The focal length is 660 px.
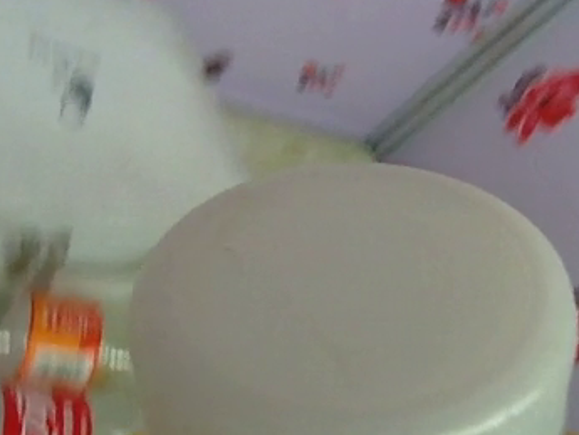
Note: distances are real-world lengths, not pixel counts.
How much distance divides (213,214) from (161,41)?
0.501 m

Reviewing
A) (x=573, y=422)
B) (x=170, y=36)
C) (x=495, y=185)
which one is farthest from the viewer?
(x=495, y=185)

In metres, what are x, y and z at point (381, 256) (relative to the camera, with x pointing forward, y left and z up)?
(0.070, -0.010, -0.004)

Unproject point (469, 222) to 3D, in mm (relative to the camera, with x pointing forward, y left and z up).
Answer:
(73, -20, -1)

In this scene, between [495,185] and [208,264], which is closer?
[208,264]

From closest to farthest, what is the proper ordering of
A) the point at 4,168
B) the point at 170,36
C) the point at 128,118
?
the point at 4,168
the point at 128,118
the point at 170,36

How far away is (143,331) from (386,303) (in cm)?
2.4

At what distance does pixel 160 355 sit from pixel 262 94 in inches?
28.93

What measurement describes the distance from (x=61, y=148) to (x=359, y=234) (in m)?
0.375

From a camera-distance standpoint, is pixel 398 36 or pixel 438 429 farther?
pixel 398 36

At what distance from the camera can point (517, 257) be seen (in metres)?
0.068

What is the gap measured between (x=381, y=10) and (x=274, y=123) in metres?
0.176

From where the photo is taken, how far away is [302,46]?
731 mm

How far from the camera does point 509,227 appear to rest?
71 mm

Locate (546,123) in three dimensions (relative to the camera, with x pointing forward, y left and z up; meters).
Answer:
(0.785, -0.316, 0.116)

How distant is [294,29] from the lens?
0.707 m

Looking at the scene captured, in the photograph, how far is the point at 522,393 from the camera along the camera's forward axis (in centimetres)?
5.6

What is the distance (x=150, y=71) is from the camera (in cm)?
51.5

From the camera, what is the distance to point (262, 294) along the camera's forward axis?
66mm

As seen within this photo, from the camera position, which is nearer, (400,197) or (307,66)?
(400,197)

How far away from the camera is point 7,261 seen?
0.382 m

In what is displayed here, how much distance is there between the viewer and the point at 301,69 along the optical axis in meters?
0.764

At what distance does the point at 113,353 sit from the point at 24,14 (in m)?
0.236
